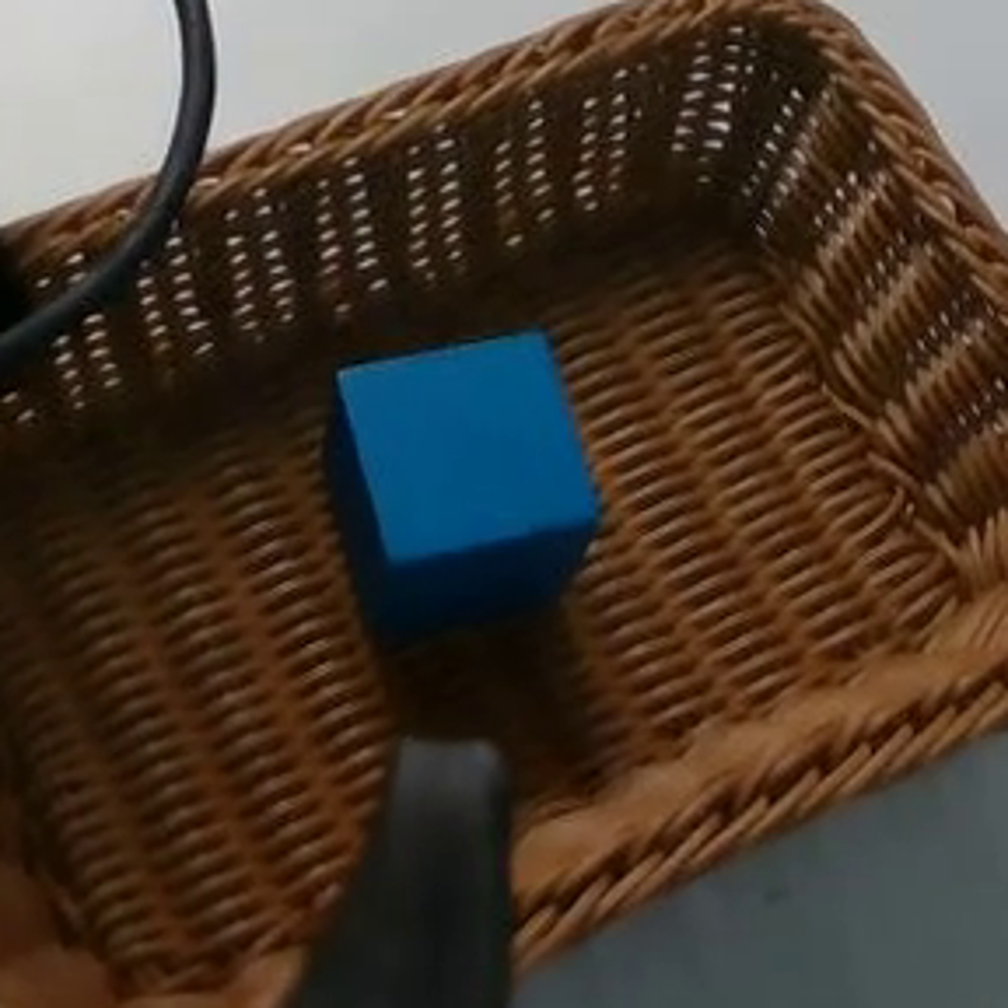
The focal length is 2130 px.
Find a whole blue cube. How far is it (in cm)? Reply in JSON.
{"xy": [463, 491], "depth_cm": 47.7}
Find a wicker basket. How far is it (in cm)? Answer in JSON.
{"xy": [106, 705], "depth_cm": 50.2}
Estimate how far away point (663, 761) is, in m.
0.501
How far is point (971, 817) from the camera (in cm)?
52.2
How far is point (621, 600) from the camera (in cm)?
52.9
